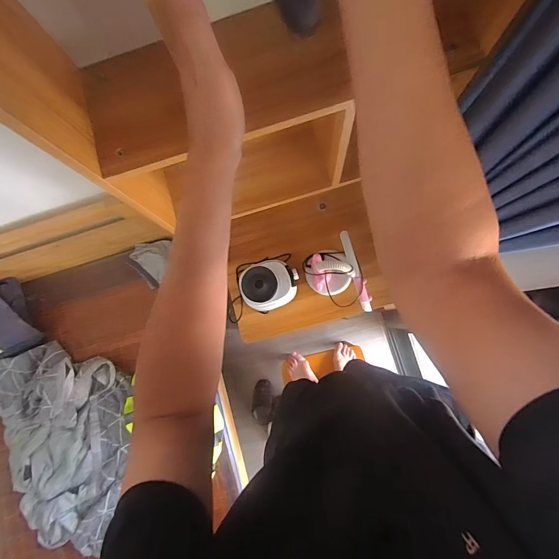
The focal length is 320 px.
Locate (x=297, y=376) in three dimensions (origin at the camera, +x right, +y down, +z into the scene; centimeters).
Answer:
(7.7, 42.6, 140.0)

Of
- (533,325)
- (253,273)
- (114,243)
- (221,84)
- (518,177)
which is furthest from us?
(114,243)

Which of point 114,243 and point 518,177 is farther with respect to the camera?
point 114,243

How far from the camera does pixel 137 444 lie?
27.9cm

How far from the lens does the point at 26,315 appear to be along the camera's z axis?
55.81 inches

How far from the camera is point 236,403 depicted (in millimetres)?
1912

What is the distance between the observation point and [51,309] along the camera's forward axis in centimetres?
146.6

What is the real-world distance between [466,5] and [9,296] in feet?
6.020

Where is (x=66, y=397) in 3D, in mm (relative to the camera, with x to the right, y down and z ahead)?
(-936, 517, 1368)

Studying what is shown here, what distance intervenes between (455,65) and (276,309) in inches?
34.29

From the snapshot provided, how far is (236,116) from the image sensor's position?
0.263m

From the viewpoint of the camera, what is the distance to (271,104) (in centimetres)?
51.4

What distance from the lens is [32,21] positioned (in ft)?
1.337

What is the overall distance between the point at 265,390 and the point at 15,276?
4.391 ft

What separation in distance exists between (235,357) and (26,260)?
1167 mm

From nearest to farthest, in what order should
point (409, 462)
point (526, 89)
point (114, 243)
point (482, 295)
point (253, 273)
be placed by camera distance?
point (482, 295), point (409, 462), point (526, 89), point (253, 273), point (114, 243)

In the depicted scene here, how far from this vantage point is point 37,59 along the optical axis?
1.311 feet

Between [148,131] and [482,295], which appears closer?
[482,295]

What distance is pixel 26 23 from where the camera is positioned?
39.5 cm

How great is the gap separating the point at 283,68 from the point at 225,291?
1.218 ft

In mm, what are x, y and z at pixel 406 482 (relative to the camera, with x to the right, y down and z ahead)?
(105, 169, 267)

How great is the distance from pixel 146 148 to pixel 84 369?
1.274m

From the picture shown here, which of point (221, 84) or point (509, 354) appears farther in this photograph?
point (221, 84)
